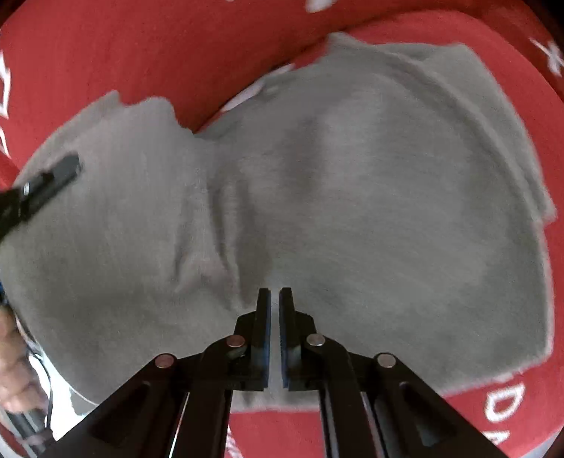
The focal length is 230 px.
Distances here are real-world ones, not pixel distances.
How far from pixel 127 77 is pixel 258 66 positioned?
130mm

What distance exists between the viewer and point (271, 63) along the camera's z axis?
189 mm

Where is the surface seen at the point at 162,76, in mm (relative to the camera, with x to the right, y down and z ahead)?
(-109, -144, 160)

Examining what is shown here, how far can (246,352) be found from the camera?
0.073m

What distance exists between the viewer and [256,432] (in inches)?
6.22

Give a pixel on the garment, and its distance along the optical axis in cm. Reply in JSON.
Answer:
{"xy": [353, 188], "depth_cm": 15.9}

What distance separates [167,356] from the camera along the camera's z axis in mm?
64

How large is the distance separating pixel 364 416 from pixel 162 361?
0.064 metres

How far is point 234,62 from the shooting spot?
175mm

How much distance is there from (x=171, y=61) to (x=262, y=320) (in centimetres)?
21.6

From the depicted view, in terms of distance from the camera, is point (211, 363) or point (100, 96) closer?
point (211, 363)

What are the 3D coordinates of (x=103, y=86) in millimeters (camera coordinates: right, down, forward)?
(-172, -143, 142)

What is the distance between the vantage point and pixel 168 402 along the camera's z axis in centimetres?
4.9

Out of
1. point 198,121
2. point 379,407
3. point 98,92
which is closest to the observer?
point 379,407

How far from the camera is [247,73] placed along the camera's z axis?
19.3 centimetres

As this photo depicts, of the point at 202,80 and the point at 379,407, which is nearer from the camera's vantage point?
the point at 379,407

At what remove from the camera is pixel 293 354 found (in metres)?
0.070

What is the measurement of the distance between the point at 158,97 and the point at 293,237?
0.635 ft
